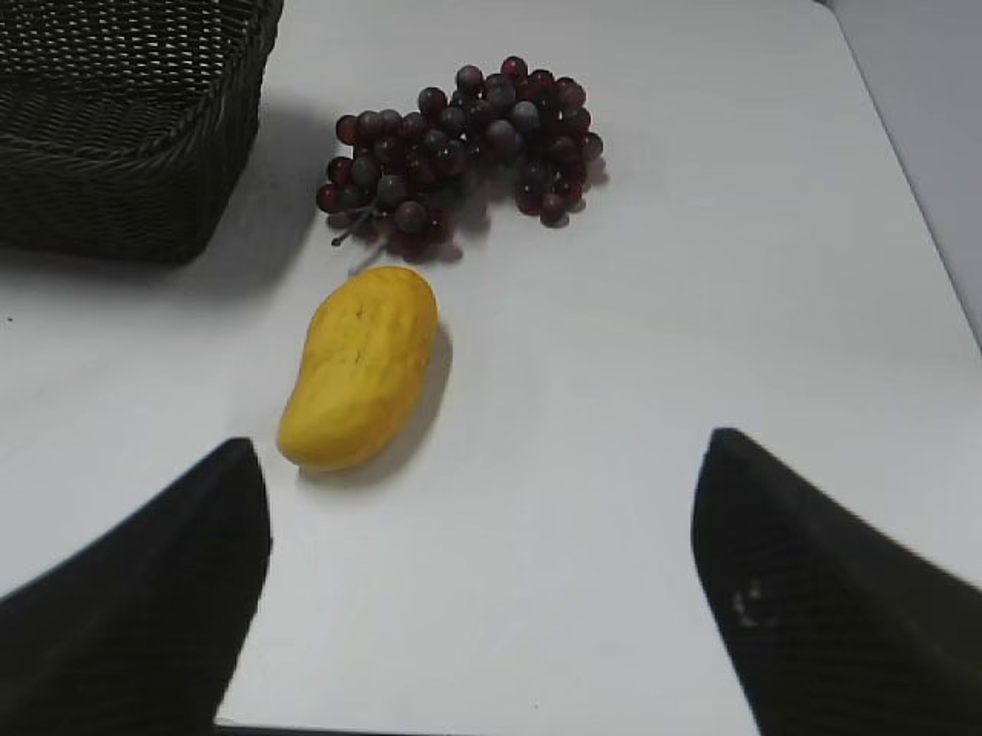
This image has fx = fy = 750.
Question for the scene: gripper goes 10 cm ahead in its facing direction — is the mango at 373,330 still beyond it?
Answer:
yes
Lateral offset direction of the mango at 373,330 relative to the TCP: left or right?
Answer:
left
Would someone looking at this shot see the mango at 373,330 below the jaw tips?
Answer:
no
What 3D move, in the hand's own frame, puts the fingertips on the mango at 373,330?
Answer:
left: 5.0 cm; down: 7.1 cm; forward: 23.1 cm
